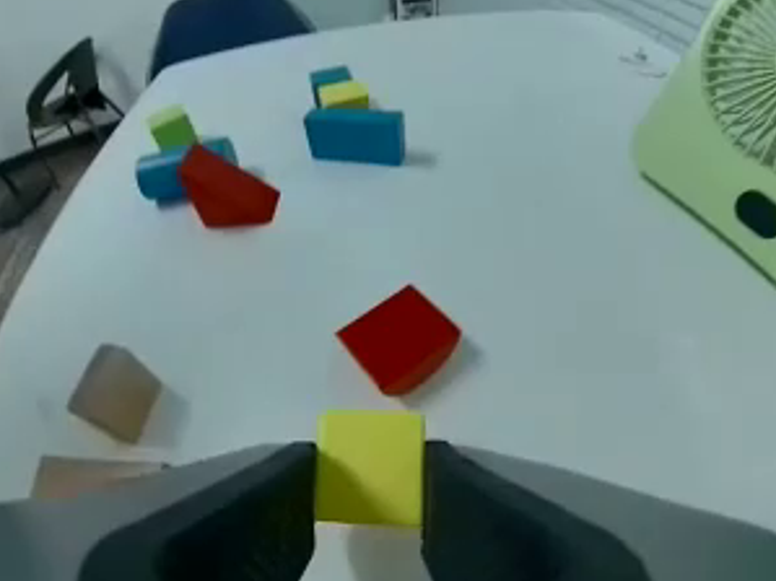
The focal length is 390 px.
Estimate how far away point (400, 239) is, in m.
0.196
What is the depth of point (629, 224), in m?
0.185
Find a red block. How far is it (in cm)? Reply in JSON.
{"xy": [400, 341], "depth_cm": 13.8}
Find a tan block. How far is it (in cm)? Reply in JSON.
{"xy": [115, 395], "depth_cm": 12.9}
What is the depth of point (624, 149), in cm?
23.1
